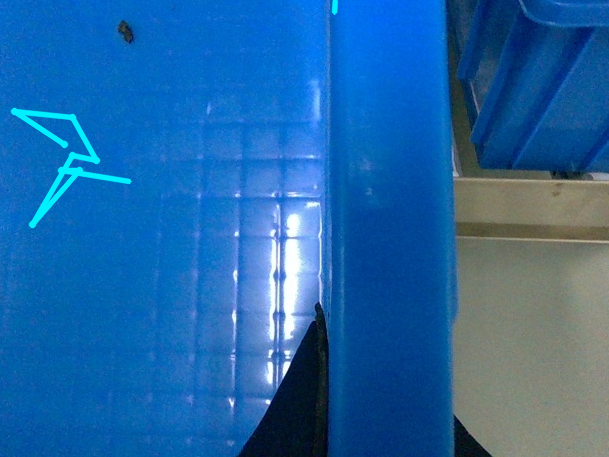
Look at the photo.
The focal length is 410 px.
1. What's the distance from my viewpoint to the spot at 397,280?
2.4 in from the camera.
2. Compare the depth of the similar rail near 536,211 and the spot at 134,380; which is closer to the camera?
Closer: the spot at 134,380
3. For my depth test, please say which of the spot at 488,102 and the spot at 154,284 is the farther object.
The spot at 488,102, it's more distant.
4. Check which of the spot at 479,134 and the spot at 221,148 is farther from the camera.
The more distant is the spot at 479,134.
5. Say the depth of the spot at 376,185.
I'd say 2.5 in.
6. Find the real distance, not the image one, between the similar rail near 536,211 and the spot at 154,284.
approx 14.1 in
